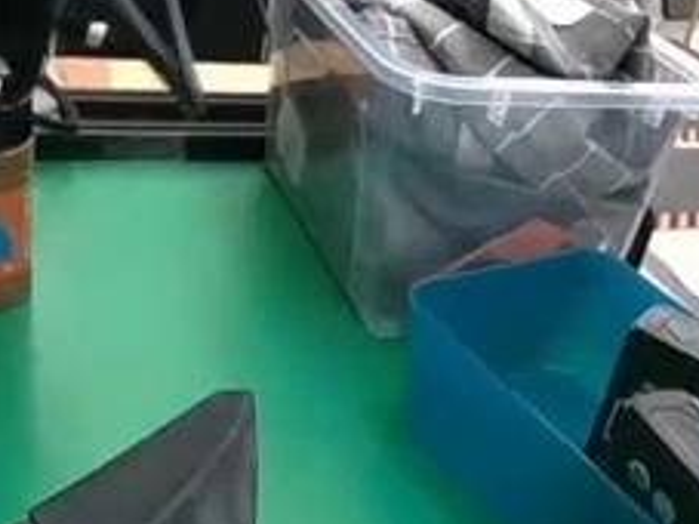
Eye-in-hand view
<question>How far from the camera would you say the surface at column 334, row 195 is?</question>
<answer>About 54.3 centimeters.</answer>
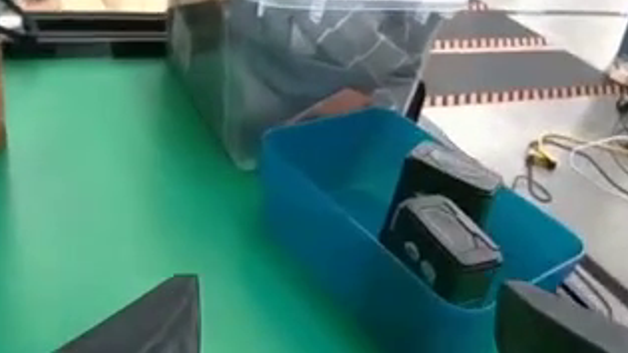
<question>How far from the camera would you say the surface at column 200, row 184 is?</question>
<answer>About 47.8 centimeters.</answer>
